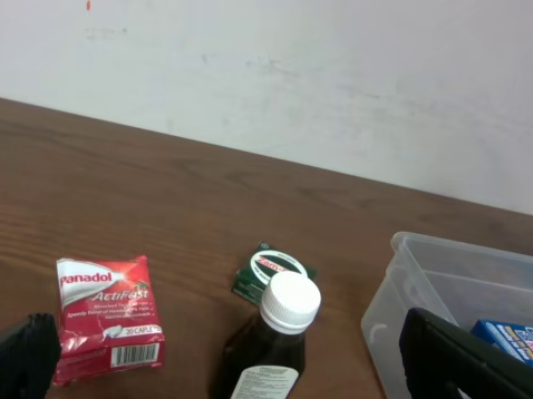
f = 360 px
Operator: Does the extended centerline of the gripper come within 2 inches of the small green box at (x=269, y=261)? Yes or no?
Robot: no
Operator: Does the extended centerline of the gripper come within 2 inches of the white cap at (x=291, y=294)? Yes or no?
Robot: no
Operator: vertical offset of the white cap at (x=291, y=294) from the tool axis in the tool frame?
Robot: 2.3 inches down
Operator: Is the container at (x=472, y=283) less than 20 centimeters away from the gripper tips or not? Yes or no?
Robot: no
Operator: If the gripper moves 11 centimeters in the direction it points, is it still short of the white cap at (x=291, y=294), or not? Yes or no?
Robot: no
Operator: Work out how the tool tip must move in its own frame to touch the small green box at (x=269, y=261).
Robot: 1.8 inches right, 5.2 inches down, 8.5 inches forward
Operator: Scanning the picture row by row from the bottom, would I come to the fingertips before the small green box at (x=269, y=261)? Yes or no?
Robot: yes
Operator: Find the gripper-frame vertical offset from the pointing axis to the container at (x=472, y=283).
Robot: 5.1 inches down
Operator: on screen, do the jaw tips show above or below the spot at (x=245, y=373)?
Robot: above
